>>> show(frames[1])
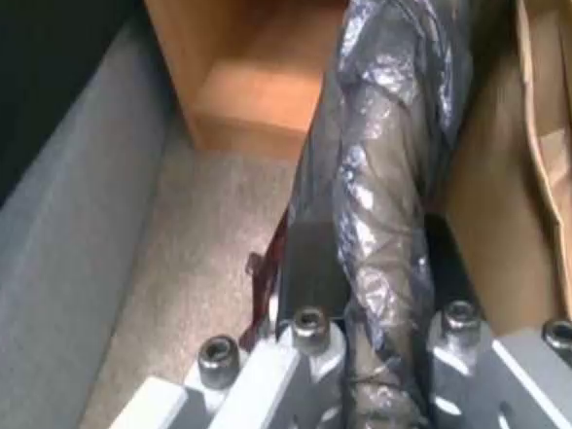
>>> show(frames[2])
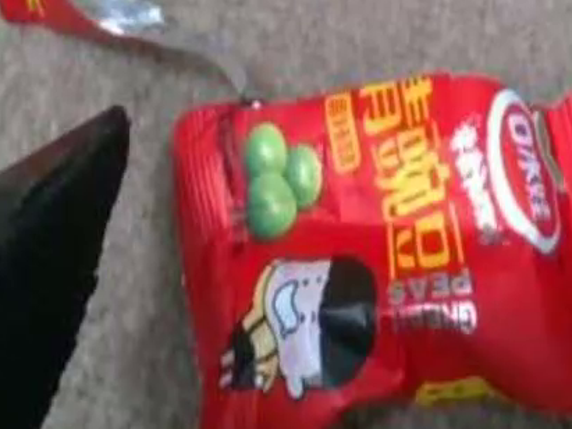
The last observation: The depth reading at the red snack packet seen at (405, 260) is 11 cm.
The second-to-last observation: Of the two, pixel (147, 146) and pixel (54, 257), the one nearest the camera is pixel (54, 257).
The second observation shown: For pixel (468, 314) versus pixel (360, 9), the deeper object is pixel (360, 9).
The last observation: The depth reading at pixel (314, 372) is 11 cm.
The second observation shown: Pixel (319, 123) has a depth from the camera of 12 cm.
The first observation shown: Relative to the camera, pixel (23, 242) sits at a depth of 46 cm.
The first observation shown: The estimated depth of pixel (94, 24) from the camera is 51 cm.
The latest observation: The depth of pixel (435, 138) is 11 cm.
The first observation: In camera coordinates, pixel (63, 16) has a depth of 46 cm.
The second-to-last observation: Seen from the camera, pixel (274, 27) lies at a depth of 71 cm.
